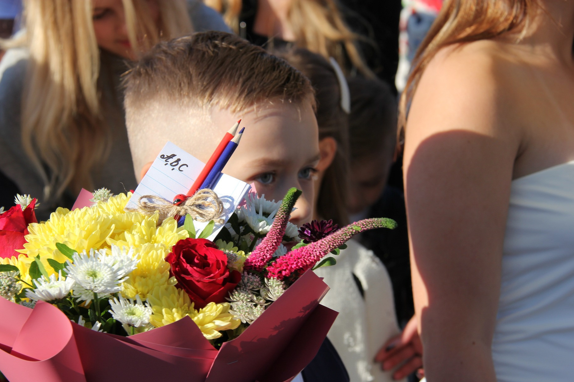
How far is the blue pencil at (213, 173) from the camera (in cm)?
226.6
